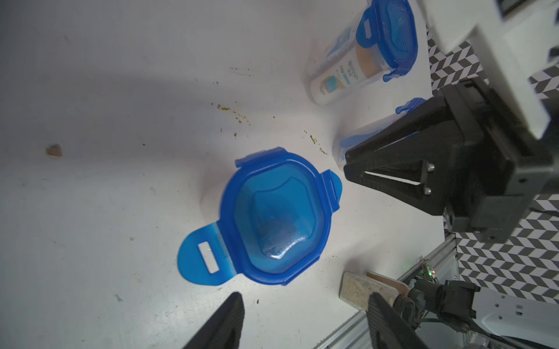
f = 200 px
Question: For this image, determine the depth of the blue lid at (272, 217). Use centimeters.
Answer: approximately 14.2 centimeters

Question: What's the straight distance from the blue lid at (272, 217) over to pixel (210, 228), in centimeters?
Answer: approximately 4.2 centimeters

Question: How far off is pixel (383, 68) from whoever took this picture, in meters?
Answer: approximately 0.234 meters

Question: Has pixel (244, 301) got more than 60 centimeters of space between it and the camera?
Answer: no

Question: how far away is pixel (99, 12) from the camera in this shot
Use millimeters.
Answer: approximately 197 millimeters

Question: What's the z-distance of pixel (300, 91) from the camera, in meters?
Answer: approximately 0.332 meters

